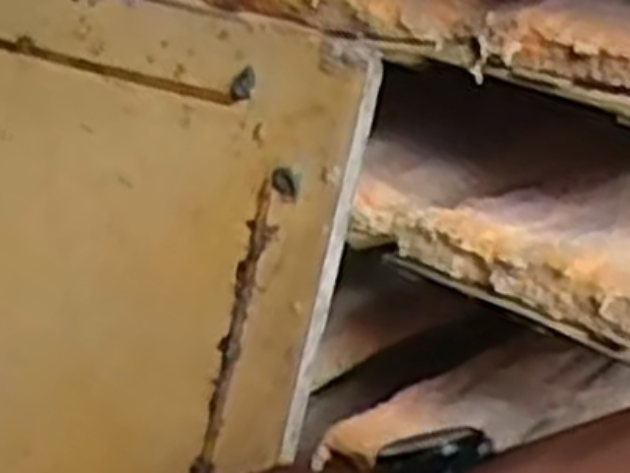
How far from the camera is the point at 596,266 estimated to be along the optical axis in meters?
0.603

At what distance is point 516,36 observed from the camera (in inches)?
24.18

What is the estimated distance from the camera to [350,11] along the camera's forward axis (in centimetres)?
71.3

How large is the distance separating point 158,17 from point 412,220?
230mm

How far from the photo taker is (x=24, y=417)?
0.836m

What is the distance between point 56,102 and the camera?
0.820 meters

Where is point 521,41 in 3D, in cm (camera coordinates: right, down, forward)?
(10.6, -10.0, 61.4)

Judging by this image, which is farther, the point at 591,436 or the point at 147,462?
the point at 147,462

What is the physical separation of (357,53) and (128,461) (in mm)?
305

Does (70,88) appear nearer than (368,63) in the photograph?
No

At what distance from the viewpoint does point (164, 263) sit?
77.1 centimetres

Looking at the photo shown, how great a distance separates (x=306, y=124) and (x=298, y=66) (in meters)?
0.035

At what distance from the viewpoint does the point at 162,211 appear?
77.2 centimetres

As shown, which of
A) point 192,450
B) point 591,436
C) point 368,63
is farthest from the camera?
point 192,450

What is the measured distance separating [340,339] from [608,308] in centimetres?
29.6

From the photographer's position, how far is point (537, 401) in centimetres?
75.4

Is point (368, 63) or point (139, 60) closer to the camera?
point (368, 63)

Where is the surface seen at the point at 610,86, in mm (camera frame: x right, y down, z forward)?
(148, -75, 597)

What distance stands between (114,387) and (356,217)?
197 millimetres

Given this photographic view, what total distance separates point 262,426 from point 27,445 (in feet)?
0.623

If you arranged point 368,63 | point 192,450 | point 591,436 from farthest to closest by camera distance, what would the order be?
1. point 192,450
2. point 368,63
3. point 591,436

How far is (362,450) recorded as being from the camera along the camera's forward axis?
0.718m

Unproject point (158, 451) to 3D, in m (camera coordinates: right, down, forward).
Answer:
(-0.099, 0.137, 0.789)
